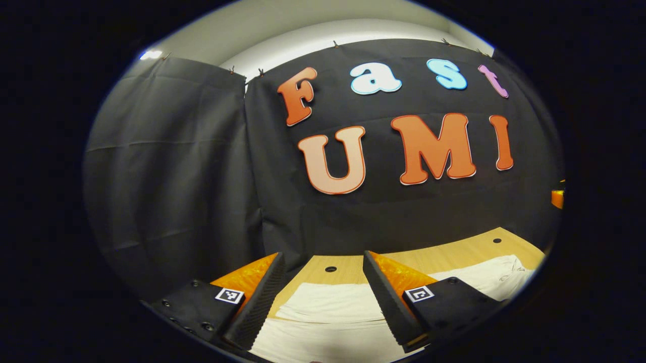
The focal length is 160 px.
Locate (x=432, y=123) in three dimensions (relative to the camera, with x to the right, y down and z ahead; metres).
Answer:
(0.448, -0.279, 0.500)

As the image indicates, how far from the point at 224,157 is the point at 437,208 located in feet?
3.441

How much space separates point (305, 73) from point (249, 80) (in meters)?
0.607

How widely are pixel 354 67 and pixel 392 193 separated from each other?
2.469 ft

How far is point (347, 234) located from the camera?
0.716 meters

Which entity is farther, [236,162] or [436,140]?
[236,162]

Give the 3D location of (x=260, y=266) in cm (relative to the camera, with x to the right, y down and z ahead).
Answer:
(-4.9, 7.6, 10.7)

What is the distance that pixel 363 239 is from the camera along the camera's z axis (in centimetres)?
68.9

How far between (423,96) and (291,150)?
2.344 ft

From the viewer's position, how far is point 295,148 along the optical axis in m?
0.803

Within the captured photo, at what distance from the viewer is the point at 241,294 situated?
2.50 inches

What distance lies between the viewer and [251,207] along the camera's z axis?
778mm

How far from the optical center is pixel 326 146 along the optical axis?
28.39 inches

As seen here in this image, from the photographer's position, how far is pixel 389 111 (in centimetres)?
57.9

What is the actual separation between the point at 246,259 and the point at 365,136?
0.863 meters

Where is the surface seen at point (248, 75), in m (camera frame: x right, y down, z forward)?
(-0.639, -1.062, 0.988)

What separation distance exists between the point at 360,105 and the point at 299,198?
599 millimetres

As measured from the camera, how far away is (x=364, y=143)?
644 mm

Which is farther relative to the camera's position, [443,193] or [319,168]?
[319,168]

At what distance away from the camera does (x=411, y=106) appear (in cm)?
53.5

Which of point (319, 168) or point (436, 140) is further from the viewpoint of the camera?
point (319, 168)
